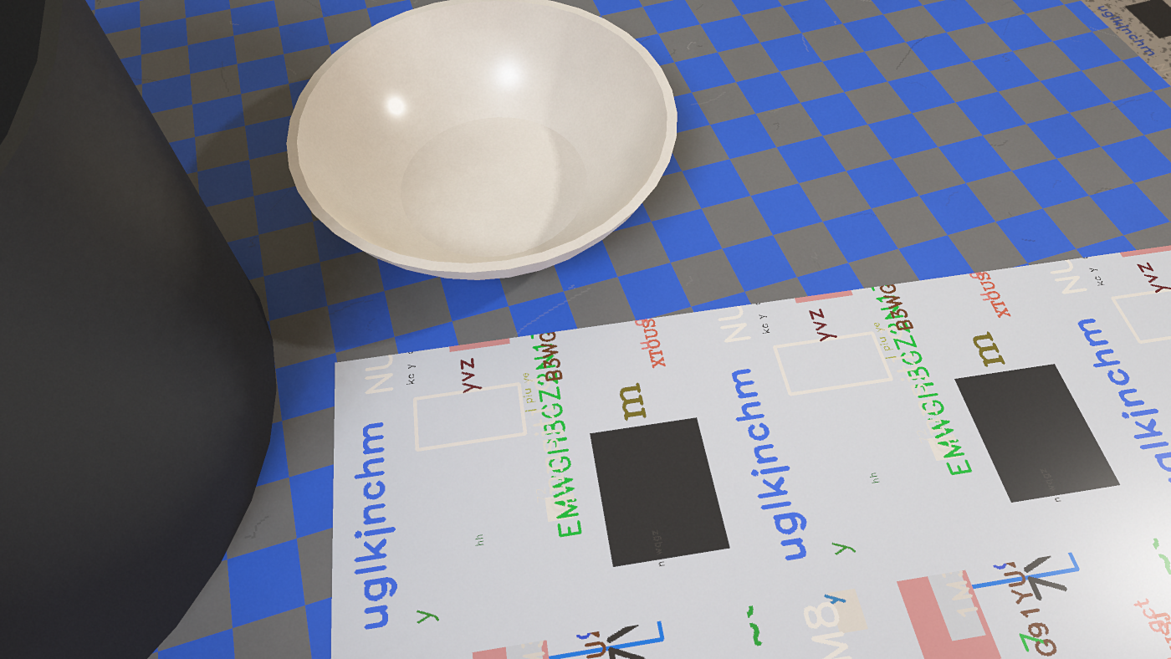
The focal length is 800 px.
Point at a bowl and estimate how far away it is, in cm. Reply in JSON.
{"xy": [482, 136], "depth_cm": 27.6}
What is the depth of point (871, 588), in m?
0.196
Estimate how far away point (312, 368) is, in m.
0.232
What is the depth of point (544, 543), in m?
0.203
